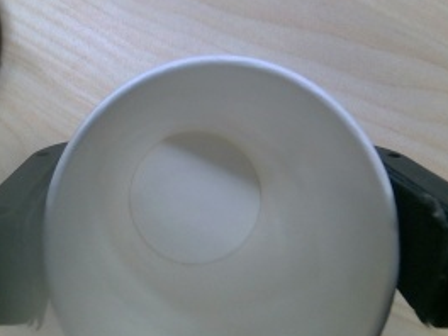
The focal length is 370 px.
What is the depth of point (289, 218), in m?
0.116
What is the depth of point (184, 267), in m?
0.136
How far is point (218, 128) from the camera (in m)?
0.131
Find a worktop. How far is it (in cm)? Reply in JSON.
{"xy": [362, 39], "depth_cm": 15.7}
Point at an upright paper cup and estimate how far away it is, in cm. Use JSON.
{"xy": [219, 218], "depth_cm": 14.3}
